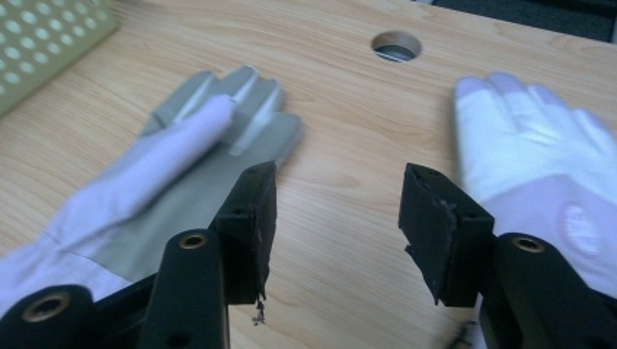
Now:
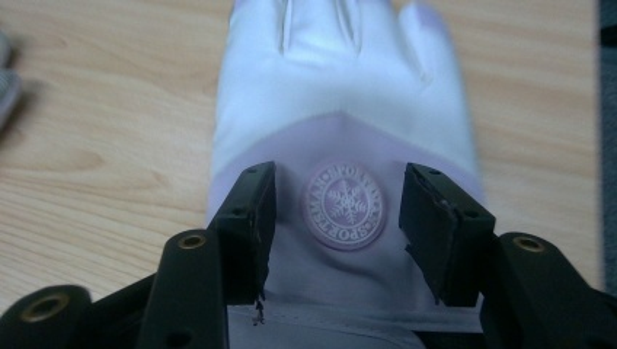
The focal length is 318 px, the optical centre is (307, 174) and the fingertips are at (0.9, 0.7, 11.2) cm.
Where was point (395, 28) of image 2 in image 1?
[577, 125]
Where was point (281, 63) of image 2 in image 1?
[520, 139]
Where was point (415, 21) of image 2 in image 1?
[587, 122]
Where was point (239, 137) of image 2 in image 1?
[496, 180]
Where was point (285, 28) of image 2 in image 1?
[512, 116]
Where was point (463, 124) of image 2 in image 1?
out of view
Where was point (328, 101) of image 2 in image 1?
[558, 167]
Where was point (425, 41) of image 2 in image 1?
[600, 137]
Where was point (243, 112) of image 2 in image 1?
[495, 166]
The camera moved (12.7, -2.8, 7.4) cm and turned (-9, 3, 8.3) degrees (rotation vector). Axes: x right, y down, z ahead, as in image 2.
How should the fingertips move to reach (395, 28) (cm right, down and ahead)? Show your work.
Same point in image 1: (577, 125)
Lens distortion: small
With the camera's turn undone = (577, 125) rotated by (9, -3, -8.3) degrees = (548, 37)
Disparity in x = 548 - 395 = 153 px
Pixels from centre = 548 - 307 = 241 px
Depth = (focal length × move right - pixels from centre × move ahead) / disparity = (318 × 12.7 - 241 × 7.4) / 153 = (4038.6 - 1783.4) / 153 = 2255.2 / 153 = 14.7 cm
Right of the camera = (x - centre x) × depth / focal length = (395 - 307) × 14.7 / 318 = 4.1 cm
Down from the camera = (y - centre y) × depth / focal length = (28 - 174) × 14.7 / 318 = -6.7 cm
Offset = (right, down, depth) - fingertips = (4.1, -6.7, 14.7) - (0.9, 0.7, 11.2) = (3.2, -7.4, 3.5) cm
Between the fingers? no
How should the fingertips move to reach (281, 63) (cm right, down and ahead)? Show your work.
Same point in image 1: (520, 139)
Lens distortion: small
With the camera's turn undone = (520, 139) rotated by (9, -3, -8.3) degrees = (493, 60)
Disparity in x = 493 - 281 = 212 px
Pixels from centre = 493 - 307 = 186 px
Depth = (focal length × move right - pixels from centre × move ahead) / disparity = (318 × 12.7 - 186 × 7.4) / 212 = (4038.6 - 1376.4) / 212 = 2662.2 / 212 = 12.6 cm
Right of the camera = (x - centre x) × depth / focal length = (281 - 307) × 12.6 / 318 = -1.0 cm
Down from the camera = (y - centre y) × depth / focal length = (63 - 174) × 12.6 / 318 = -4.4 cm
Offset = (right, down, depth) - fingertips = (-1.0, -4.4, 12.6) - (0.9, 0.7, 11.2) = (-1.9, -5.1, 1.4) cm
Between the fingers? no
